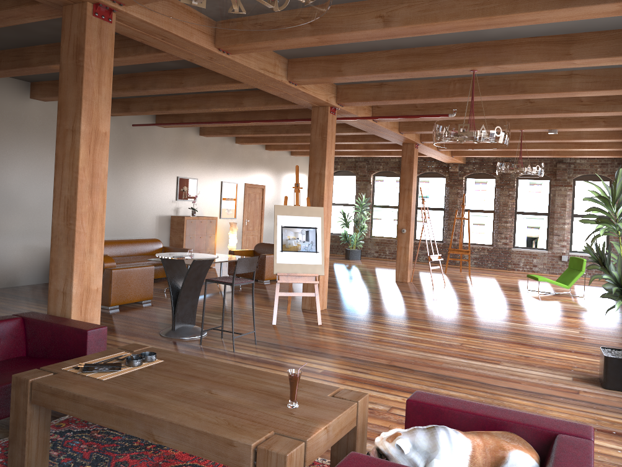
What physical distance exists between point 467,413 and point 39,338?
10.4 feet

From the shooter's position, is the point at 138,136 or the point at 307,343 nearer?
the point at 307,343

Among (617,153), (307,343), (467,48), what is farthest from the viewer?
(617,153)

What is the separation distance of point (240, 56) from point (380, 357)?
357cm

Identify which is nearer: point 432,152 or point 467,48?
point 467,48

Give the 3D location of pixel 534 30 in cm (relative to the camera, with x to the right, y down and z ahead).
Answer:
(219, -198, 529)

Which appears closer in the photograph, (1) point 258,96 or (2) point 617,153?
(1) point 258,96

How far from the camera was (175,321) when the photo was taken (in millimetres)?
6331

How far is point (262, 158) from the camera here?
1546cm

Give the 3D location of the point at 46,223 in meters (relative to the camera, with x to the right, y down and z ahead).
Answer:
(-4.59, -0.18, 9.56)

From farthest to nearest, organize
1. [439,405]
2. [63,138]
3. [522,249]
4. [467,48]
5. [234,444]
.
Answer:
1. [522,249]
2. [467,48]
3. [63,138]
4. [439,405]
5. [234,444]

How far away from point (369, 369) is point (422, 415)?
2.65 metres

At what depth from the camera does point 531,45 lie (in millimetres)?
5484

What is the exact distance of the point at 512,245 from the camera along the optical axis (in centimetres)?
1589

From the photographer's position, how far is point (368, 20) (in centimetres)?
473

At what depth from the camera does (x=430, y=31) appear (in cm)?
469

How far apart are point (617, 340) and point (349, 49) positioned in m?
5.21

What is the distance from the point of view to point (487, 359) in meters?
6.06

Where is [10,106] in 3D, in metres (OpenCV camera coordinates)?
(-4.85, -2.04, 8.79)

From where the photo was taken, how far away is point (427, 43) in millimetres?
5851

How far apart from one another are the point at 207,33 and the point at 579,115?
18.8ft

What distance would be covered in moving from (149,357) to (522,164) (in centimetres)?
781

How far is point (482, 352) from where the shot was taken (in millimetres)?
6343
